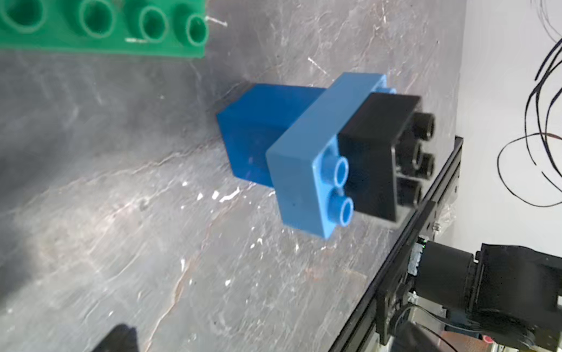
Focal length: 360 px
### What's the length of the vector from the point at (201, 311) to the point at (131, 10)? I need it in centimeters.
Measured in 3D, the distance from the point at (201, 311) to the point at (131, 10) is 13 centimeters.

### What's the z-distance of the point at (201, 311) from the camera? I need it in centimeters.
From where the picture was taken, the point at (201, 311) is about 17 centimeters away.

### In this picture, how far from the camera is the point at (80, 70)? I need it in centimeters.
The distance between the lens and the point at (80, 70) is 10 centimeters.

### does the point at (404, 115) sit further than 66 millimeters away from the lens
Yep

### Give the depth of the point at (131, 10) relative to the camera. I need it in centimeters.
The depth of the point at (131, 10) is 9 centimeters.

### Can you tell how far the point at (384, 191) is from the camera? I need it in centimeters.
Measured from the camera, the point at (384, 191) is 13 centimeters away.

